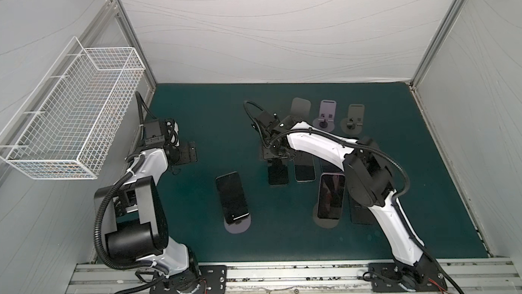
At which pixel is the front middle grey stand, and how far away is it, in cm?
(323, 222), 85.5 cm
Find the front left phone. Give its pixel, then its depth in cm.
(234, 204), 79.8 cm
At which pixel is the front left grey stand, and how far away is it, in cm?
(244, 225), 84.9 cm
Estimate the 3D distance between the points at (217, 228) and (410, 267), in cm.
53.1
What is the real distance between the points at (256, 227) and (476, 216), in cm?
73.4
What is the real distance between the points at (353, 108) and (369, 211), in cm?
45.7
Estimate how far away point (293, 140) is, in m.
0.701
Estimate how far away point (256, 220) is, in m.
0.860
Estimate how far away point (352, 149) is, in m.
0.595
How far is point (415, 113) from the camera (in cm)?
116.4
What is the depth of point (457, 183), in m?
0.998
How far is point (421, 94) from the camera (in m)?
1.265
